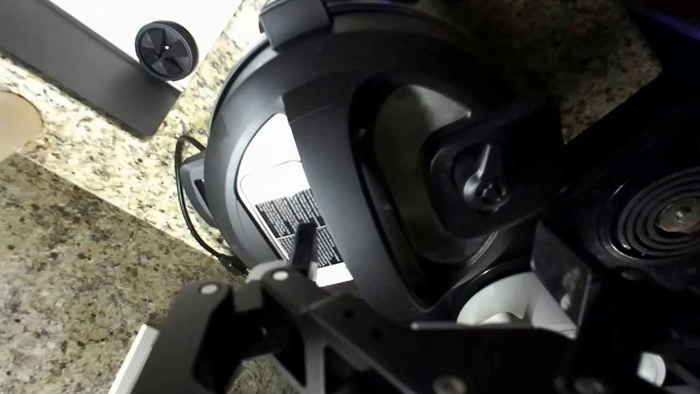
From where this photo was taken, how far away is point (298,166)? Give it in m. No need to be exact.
0.23 metres
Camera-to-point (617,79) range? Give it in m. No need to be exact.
0.45 metres
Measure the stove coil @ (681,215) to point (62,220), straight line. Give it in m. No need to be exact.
0.77 metres
